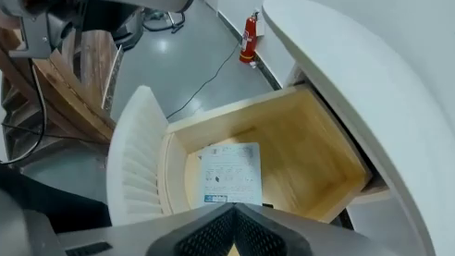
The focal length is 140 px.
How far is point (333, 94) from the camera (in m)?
0.074
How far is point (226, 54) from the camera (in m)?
1.386
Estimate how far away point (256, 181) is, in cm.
27.6
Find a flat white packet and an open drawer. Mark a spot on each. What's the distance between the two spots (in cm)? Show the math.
Flat white packet: at (231, 174), depth ≈ 28.0 cm
Open drawer: at (325, 153), depth ≈ 27.4 cm
Gap across the image ≈ 21.0 cm
Depth gap = 28.0 - 27.4 = 0.6 cm
Distance = √(gap across the image² + depth gap²) = √(21.0² + 0.6²) = 21.0 cm
